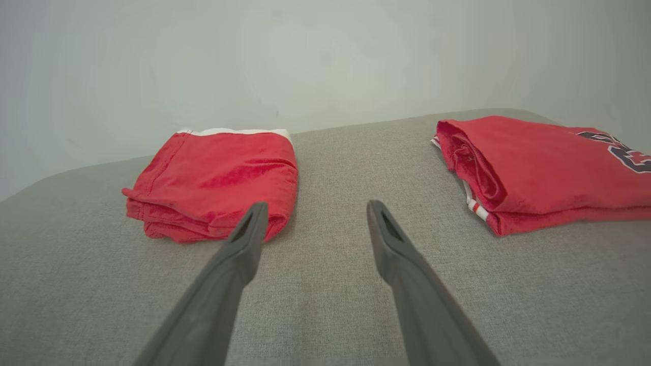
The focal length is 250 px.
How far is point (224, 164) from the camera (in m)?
0.274
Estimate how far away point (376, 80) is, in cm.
56.7
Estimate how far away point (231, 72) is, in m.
0.564
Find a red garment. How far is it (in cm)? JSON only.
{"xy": [220, 169], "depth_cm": 26.4}
